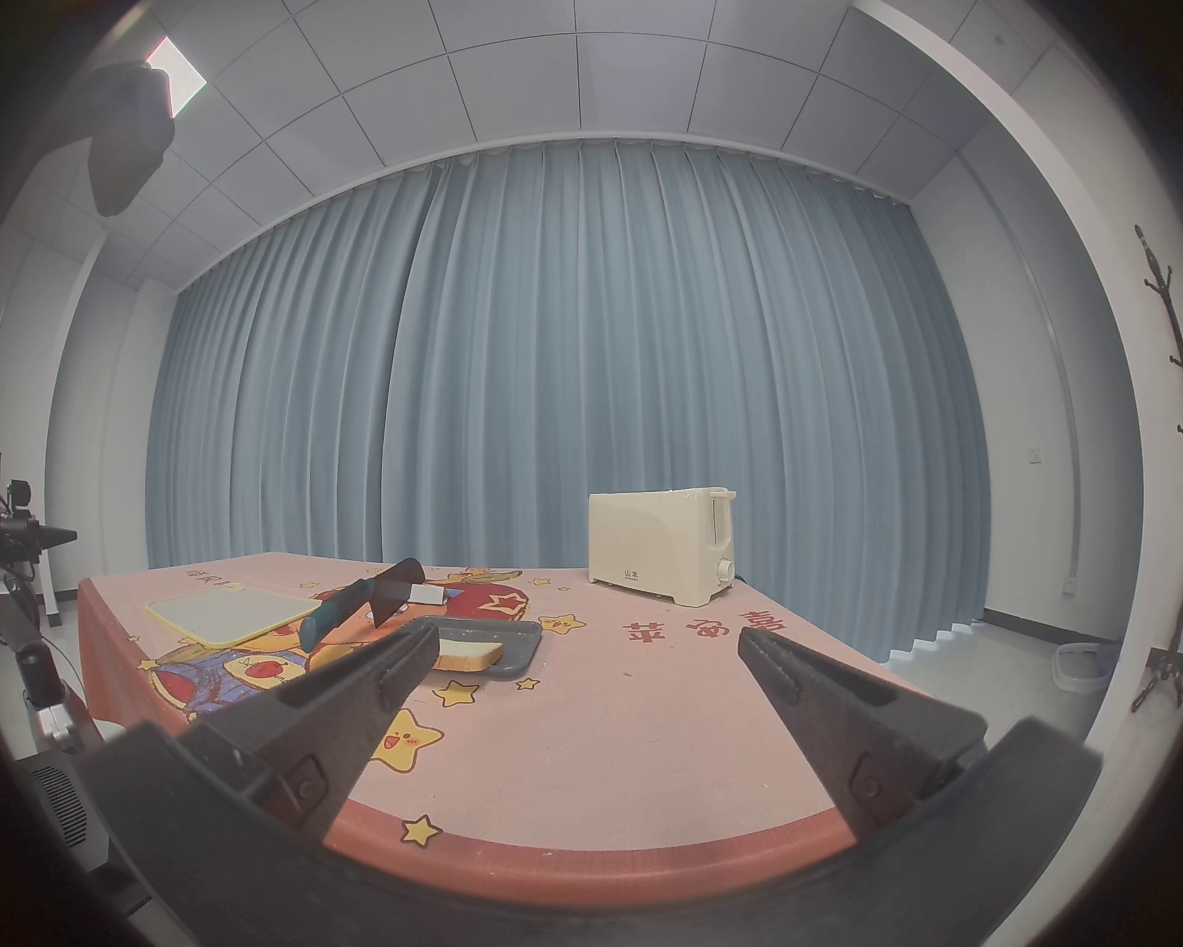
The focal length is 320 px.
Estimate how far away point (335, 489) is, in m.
1.140
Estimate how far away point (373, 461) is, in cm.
115.4
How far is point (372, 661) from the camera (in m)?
0.064
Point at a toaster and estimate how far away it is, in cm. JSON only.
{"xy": [667, 541], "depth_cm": 43.4}
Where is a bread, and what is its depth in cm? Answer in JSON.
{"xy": [458, 656], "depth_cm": 21.6}
